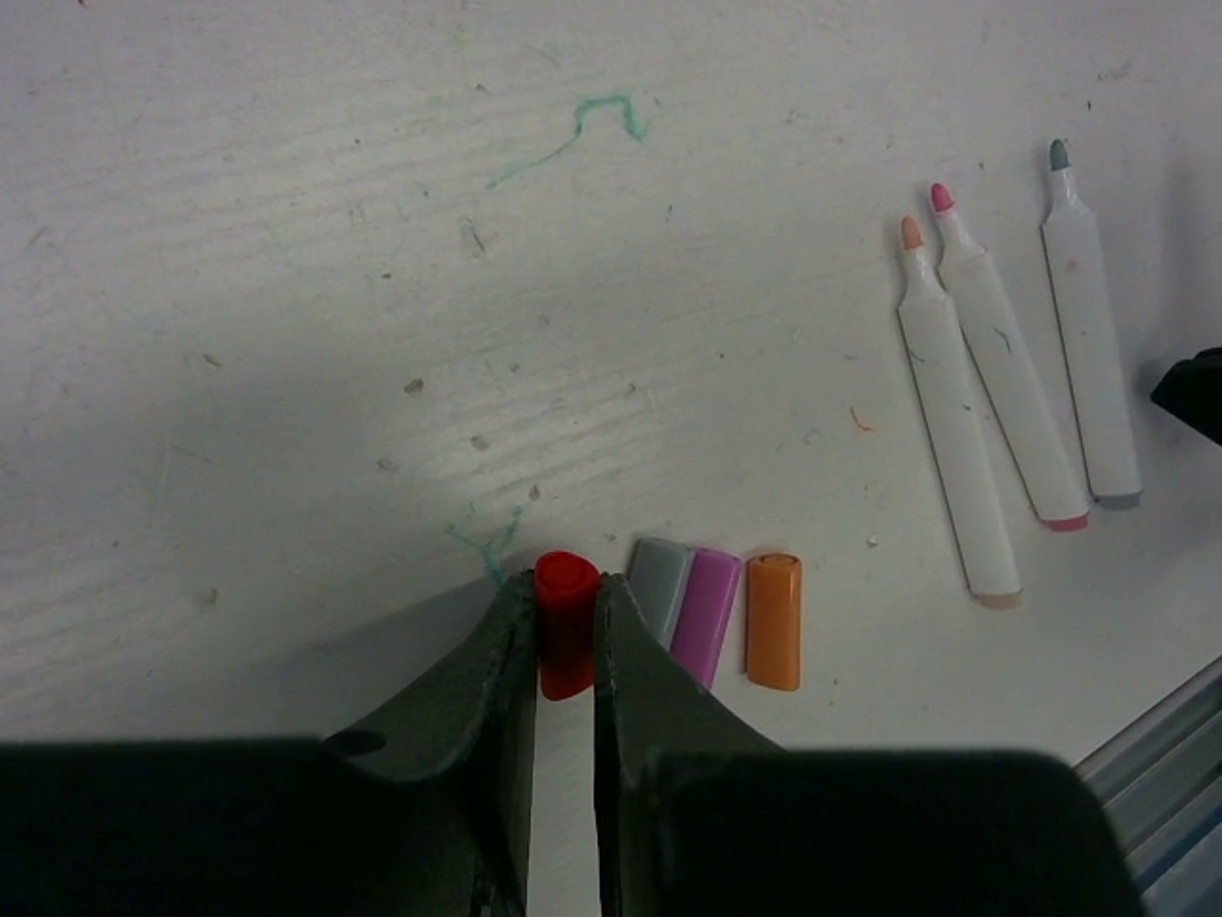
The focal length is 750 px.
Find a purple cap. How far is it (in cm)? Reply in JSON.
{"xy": [715, 568], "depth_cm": 16.4}
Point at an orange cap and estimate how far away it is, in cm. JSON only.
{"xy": [774, 574], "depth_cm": 17.2}
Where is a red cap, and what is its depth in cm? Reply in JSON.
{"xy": [566, 577], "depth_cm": 13.4}
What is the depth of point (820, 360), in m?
0.18
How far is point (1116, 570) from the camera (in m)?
0.24
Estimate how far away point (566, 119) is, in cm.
14.1
